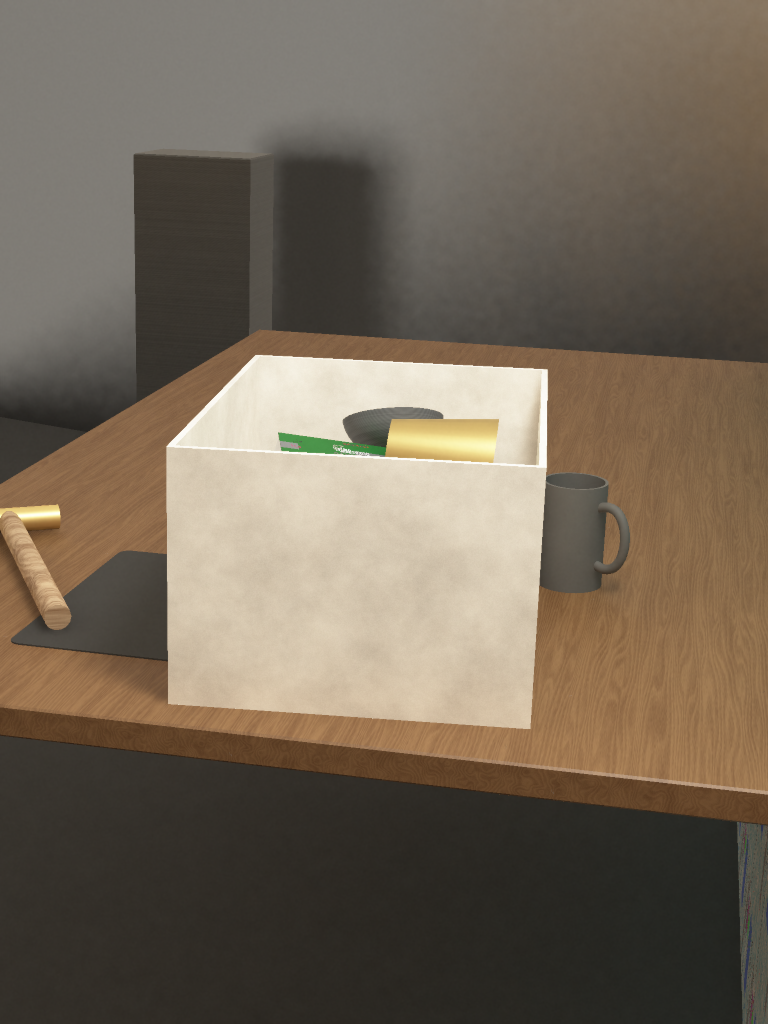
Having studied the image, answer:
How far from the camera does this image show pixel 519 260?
178.43 inches

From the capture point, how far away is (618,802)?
1.23 m

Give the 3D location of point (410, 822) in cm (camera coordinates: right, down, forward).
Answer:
(4.6, 54.0, 277.5)

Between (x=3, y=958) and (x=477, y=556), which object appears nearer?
(x=477, y=556)

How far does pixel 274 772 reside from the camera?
9.674 ft

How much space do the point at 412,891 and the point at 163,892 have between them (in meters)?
0.40

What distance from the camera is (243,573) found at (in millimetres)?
1286

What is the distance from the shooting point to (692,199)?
13.954 feet

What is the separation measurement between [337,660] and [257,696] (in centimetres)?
7.5

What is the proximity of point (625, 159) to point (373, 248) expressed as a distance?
827 mm

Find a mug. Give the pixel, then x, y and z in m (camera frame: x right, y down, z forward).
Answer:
(578, 533), at (0.196, 0.022, 1.610)

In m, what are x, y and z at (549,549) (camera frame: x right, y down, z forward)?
(0.169, 0.038, 1.627)

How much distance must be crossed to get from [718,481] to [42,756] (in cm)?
149.2

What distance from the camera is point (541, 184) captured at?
444.7cm

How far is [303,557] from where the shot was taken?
1277mm

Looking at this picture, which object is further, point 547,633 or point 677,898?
point 677,898

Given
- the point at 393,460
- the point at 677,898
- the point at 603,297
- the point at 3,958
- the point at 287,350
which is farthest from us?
the point at 603,297

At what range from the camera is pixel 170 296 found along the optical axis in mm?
4556
